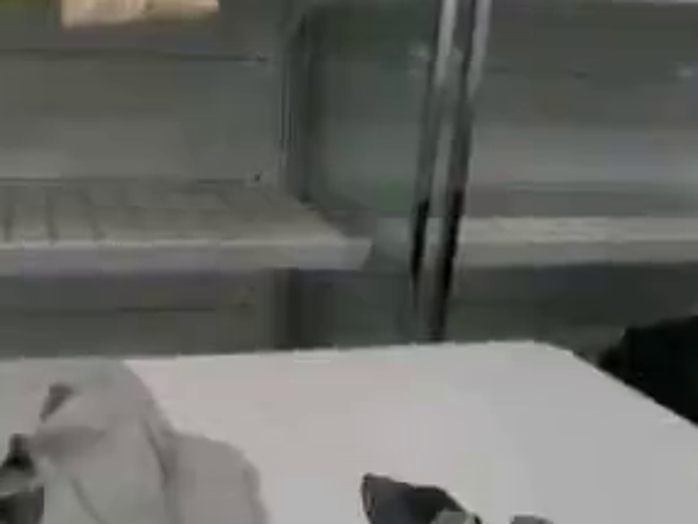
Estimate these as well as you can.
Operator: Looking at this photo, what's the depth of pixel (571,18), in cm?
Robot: about 159.6 centimetres
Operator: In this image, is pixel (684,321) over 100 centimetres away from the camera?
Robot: yes
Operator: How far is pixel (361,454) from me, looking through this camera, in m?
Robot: about 0.416 metres
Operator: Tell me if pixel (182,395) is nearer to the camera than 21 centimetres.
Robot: no
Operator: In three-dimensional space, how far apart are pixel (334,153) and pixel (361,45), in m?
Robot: about 0.177 metres
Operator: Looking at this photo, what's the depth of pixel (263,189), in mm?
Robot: about 1409 millimetres
